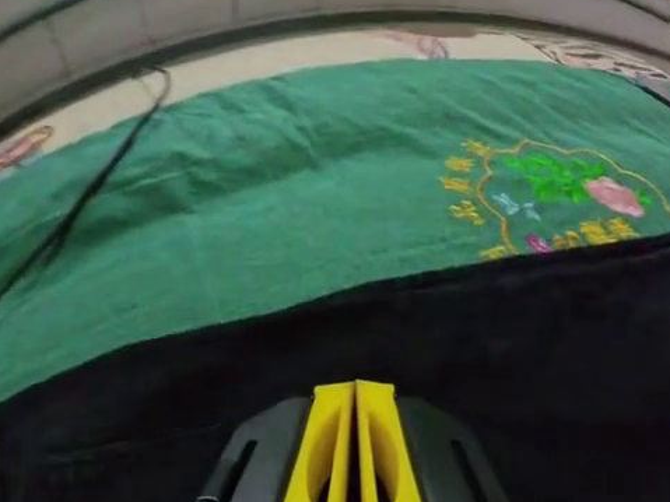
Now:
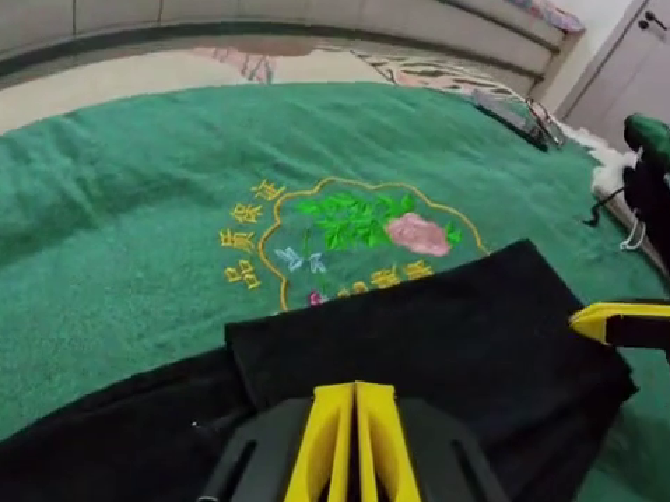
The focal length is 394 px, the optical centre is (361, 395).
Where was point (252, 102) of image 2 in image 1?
[443, 73]
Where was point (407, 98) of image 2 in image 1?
[578, 77]
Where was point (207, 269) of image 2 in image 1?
[435, 205]
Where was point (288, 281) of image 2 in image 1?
[508, 222]
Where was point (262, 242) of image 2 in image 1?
[479, 188]
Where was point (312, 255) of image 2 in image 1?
[525, 203]
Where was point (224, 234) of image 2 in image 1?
[443, 179]
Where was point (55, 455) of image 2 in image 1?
[305, 337]
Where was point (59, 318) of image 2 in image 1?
[300, 232]
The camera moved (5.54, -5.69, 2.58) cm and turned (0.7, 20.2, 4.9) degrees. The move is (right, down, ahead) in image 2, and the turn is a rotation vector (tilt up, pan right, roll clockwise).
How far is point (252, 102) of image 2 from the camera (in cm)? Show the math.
Match in image 1: (443, 73)
Lens distortion: too large to triangulate
Depth by eye ~ 37.7 cm
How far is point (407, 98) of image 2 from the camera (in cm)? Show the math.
Match in image 1: (578, 77)
Lens distortion: too large to triangulate
Depth by eye ~ 51.0 cm
